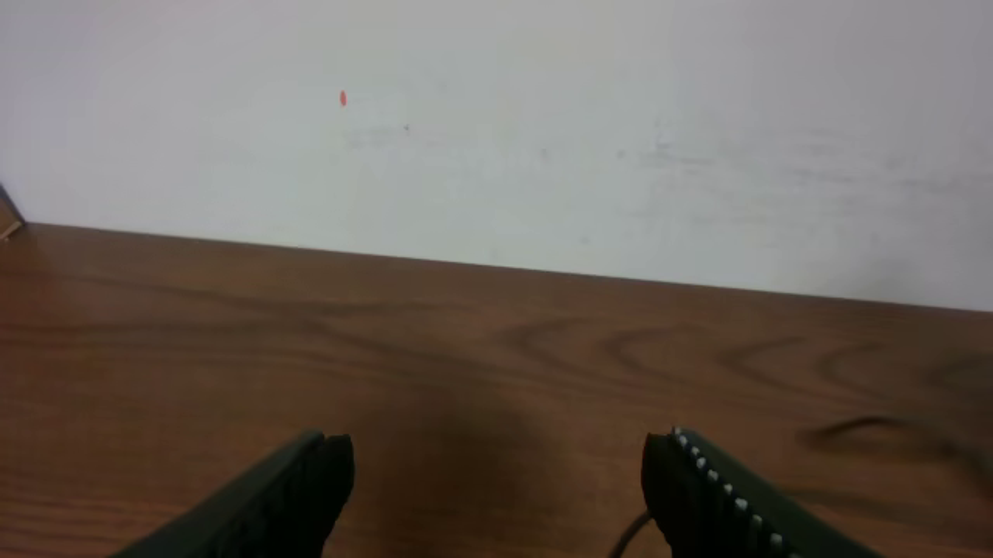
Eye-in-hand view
The wooden side board at [191, 347], relative to the gripper: left side or right side? Answer: left
By how much should the gripper move forward to bring its tips level with the wooden side board at [191, 347]? Answer: 11.6 inches
